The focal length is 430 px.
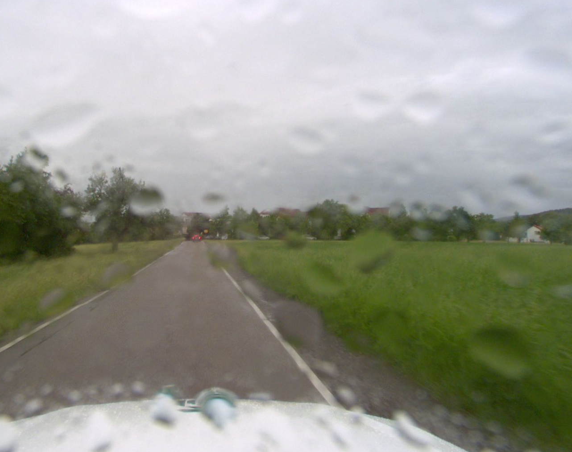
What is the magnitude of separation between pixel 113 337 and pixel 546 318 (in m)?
5.87

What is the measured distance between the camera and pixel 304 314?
9173mm

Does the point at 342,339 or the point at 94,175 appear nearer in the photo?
the point at 342,339

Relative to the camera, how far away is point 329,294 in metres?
9.19

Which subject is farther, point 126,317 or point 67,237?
point 67,237

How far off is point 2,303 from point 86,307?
1.87 metres

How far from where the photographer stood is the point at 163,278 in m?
16.7

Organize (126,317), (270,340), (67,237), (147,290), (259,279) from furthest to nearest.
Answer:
(67,237), (259,279), (147,290), (126,317), (270,340)

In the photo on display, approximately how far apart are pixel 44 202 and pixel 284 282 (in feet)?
66.4

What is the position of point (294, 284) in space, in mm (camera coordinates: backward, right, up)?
(-11779, 95, -1521)

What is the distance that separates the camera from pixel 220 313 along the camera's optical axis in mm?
8803

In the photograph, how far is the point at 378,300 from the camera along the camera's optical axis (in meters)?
7.86

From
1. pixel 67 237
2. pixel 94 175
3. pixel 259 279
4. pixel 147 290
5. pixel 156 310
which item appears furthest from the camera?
pixel 94 175

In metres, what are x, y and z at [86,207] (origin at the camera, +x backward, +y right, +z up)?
(-39.15, -19.51, 1.79)

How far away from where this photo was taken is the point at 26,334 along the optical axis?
260 inches

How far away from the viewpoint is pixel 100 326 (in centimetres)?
724

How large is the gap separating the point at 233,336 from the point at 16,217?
22243 millimetres

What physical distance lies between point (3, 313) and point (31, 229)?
24.4 metres

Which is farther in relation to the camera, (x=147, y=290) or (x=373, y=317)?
(x=147, y=290)

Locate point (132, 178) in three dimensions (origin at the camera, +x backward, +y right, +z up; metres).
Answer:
(-38.59, -14.51, 4.44)

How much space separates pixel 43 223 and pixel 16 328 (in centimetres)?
2272

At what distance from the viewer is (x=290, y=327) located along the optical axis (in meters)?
7.85

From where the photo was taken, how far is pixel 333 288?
9.12m
